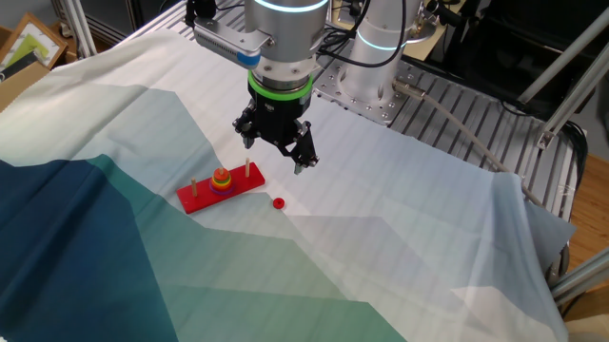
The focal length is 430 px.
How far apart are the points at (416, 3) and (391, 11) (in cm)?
5.5
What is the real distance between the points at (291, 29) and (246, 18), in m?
0.060
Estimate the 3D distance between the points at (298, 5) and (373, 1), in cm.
56.3
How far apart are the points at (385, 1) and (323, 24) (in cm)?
49.6
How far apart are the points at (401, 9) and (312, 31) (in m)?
0.521
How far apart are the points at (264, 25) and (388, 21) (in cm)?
55.7
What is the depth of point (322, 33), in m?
0.518
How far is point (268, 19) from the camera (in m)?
0.478
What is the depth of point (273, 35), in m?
0.488
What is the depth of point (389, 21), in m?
0.960
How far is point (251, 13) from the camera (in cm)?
48.7
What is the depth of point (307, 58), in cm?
52.5
